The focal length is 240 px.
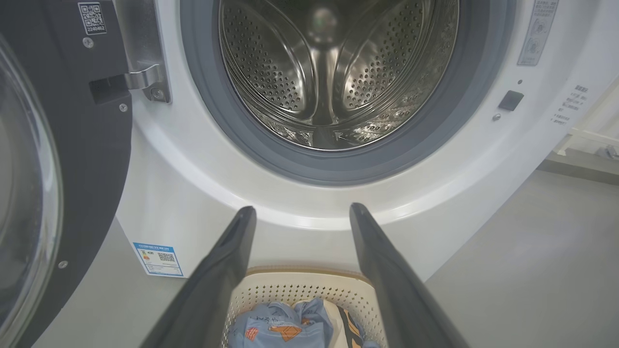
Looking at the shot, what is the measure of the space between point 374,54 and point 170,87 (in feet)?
1.507

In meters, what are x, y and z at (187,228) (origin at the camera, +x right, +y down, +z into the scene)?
(-0.193, 0.066, 0.371)

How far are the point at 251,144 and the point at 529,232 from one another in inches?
41.62

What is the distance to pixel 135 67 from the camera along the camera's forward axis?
0.219 meters

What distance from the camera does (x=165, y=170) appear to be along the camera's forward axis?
0.298 meters

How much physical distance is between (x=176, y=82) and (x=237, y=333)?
0.357 meters

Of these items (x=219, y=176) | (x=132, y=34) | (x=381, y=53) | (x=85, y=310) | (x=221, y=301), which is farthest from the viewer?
(x=381, y=53)

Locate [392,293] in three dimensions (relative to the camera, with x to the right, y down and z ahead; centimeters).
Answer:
(2.4, 3.1, 6.8)

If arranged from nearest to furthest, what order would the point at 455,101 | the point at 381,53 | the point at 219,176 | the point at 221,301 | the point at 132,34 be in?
the point at 221,301 < the point at 132,34 < the point at 455,101 < the point at 219,176 < the point at 381,53

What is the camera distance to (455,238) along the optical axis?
16.37 inches

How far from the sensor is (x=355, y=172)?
337 mm

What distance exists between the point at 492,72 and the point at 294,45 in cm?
40.5

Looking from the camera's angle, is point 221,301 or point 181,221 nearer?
point 221,301

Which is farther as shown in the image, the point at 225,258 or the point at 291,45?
the point at 291,45

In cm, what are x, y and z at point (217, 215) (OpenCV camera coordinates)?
(-13.9, 4.2, 35.4)

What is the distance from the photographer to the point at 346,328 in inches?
15.27

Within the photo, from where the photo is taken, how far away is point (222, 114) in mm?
275

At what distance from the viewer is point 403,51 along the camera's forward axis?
0.535m

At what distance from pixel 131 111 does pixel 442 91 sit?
34.0 centimetres

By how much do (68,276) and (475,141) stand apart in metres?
0.472

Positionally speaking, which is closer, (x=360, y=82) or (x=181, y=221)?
(x=181, y=221)

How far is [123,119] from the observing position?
8.36 inches

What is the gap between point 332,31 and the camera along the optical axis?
0.514m
